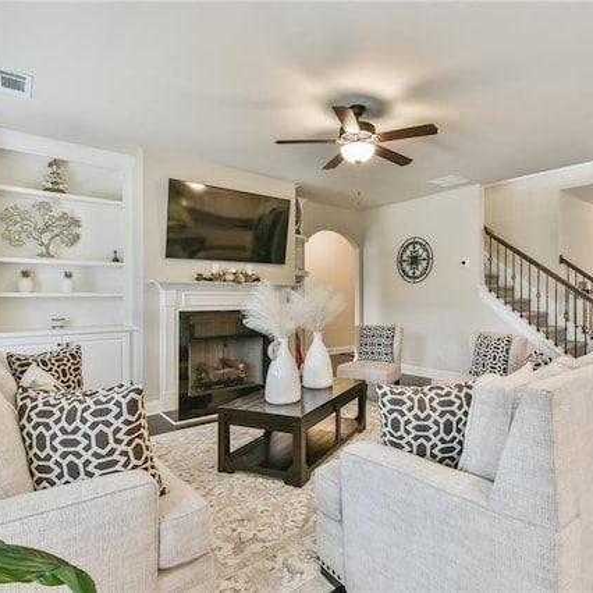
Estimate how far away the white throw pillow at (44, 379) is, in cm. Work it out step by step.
Edge pixels: (21, 377), (64, 388)
True span ≈ 20.7 cm
Span in pixels = √((64 - 21)² + (388 - 377)²) = 44 px
Focal length ≈ 410 px
Depth = focal length · true span / span in pixels = 410 · 20.7 / 44 = 192.9 cm
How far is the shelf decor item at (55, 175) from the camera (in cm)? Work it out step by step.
Edge pixels: (55, 158), (54, 192)
True span ≈ 33.3 cm
Span in pixels = √((55 - 54)² + (192 - 158)²) = 34 px
Depth = focal length · true span / span in pixels = 410 · 33.3 / 34 = 401.6 cm
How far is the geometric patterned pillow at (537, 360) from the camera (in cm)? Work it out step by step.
Edge pixels: (527, 363), (548, 354)
True span ≈ 16.6 cm
Span in pixels = √((548 - 527)² + (363 - 354)²) = 23 px
Depth = focal length · true span / span in pixels = 410 · 16.6 / 23 = 295.9 cm
